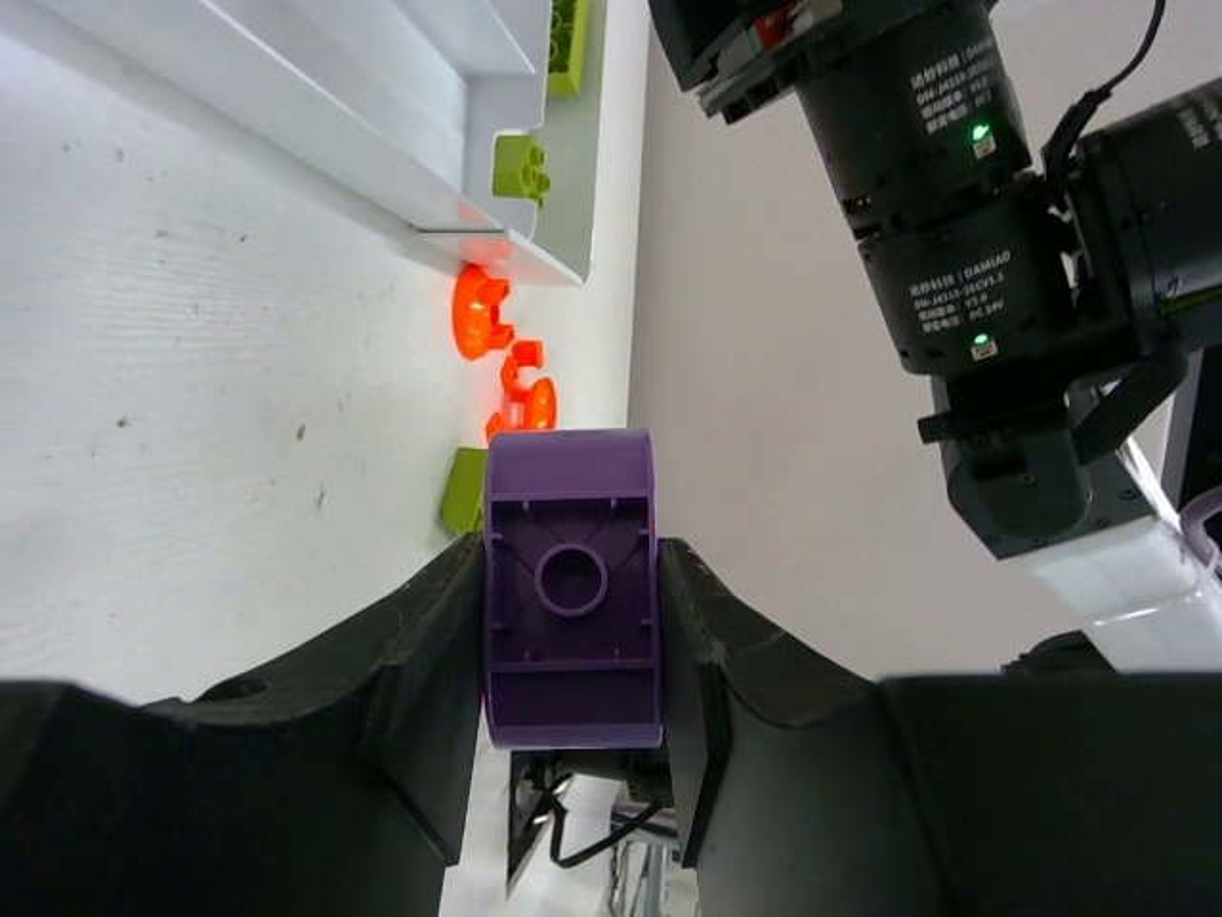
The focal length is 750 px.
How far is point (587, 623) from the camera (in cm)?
13.9
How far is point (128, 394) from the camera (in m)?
0.182
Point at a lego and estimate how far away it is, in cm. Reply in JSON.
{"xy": [569, 543], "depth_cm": 13.9}
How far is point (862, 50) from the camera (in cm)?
21.1
